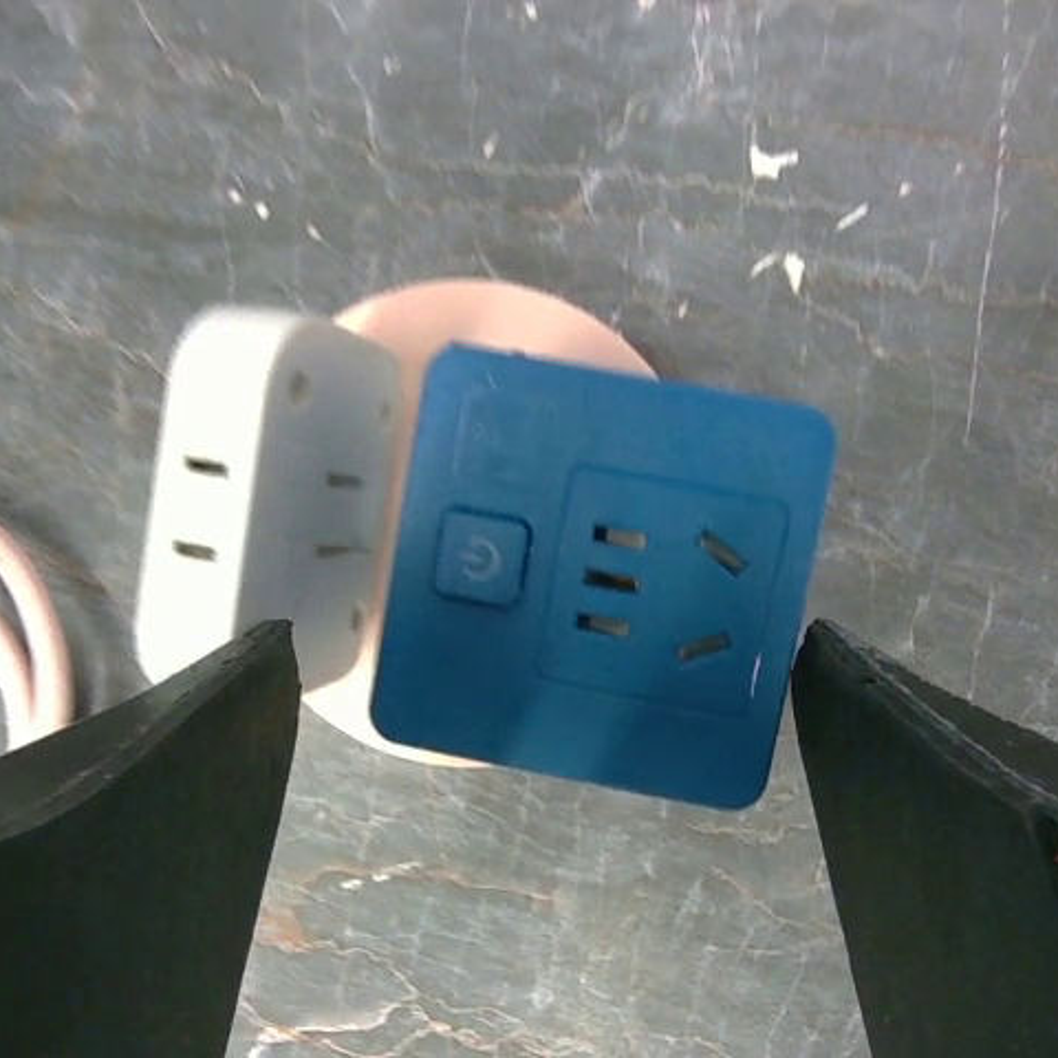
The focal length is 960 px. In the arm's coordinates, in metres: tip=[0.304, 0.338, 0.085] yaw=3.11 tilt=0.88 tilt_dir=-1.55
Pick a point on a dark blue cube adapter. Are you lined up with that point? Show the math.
Dark blue cube adapter: at (616, 494)
Going straight down, the gripper lands at: (544, 639)
Gap right in the picture ≈ 0.011 m
Gap up in the picture ≈ 0.022 m
Picture right, in the arm's axes = (cos(yaw), sin(yaw)) = (cos(3.11), sin(3.11)) = (-1.000, 0.032)
Picture up, in the arm's axes = (-sin(yaw), cos(yaw)) = (-0.032, -1.000)
Move = gap right × picture right + gap up × picture up = 0.011 × (-1.000, 0.032) + 0.022 × (-0.032, -1.000) = (-0.012, -0.022) m
Goal = tip + move = (0.304, 0.338) + (-0.012, -0.022) = (0.292, 0.316) m
Length of the move = √((-0.012)² + (-0.022)²) = 0.025 m
Lined up (within 0.02 m)? 0.025 ≥ 0.02, so no
